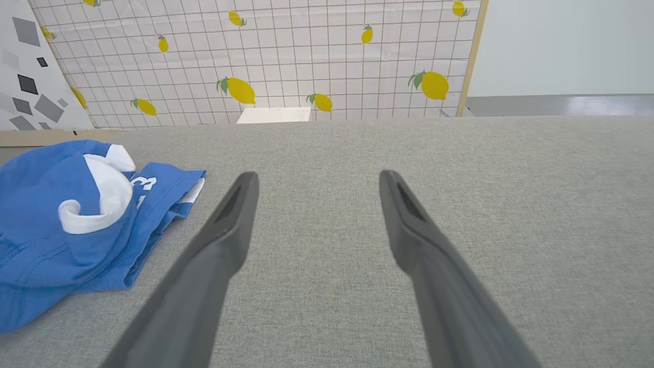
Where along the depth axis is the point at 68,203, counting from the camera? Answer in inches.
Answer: Roughly 9.1 in.
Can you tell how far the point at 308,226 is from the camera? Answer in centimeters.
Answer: I'd estimate 27.9 cm.
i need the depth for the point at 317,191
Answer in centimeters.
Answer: Somewhere near 31.6 cm.
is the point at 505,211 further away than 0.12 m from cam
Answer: Yep
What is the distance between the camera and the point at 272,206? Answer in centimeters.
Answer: Roughly 30.0 cm.
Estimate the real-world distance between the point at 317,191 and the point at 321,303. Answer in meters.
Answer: Approximately 0.119 m.
